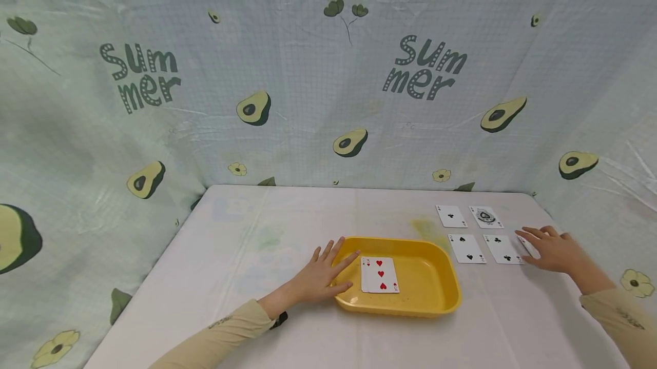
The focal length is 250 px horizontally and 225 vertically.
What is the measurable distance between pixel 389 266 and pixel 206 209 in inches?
20.36

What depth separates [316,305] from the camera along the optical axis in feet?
1.581

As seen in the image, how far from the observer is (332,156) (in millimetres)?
700

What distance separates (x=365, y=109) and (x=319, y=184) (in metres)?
0.297

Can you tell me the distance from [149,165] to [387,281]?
1.887 feet

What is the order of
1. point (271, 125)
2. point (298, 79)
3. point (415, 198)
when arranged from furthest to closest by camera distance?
point (415, 198), point (271, 125), point (298, 79)

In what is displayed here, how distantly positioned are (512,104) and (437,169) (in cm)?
24.4

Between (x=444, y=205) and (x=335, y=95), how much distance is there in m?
0.457

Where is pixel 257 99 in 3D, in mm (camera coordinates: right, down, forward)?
(-179, -229, 596)

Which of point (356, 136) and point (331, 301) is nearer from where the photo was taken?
point (331, 301)

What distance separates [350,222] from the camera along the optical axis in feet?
2.180

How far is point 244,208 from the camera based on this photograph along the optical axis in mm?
696

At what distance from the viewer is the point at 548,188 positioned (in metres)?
0.687

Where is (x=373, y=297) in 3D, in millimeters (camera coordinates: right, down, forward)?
(85, 253, 500)

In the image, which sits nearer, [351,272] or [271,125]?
[351,272]

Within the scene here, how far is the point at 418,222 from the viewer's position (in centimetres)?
66.0

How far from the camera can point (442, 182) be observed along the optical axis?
753 millimetres

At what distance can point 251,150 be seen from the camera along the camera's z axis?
0.701 m

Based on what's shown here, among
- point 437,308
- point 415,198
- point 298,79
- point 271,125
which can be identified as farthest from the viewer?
point 415,198

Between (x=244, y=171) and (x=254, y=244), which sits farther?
(x=244, y=171)

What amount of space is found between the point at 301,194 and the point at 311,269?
1.079 feet

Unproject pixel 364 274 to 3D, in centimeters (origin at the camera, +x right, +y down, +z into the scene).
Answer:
(7.3, 21.8, 53.9)

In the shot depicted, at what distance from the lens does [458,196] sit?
749mm
